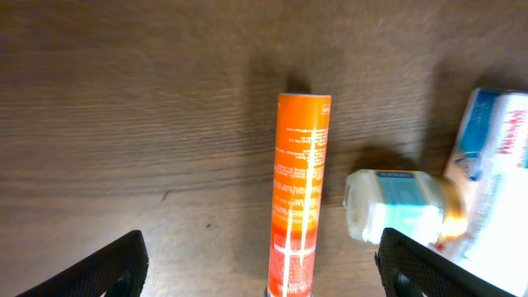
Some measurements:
Is the white bottle seen at (402, 200) positioned to the left or right of the gripper in this frame?
It's right for the white bottle seen at (402, 200).
Measure the gap from the fingertips to the orange tube seen at (303, 110). Measure in cm.
6.4 cm in a straight line.
Looking at this photo, what's the depth of the white bottle seen at (402, 200) (cm)?
Around 13.2 cm.
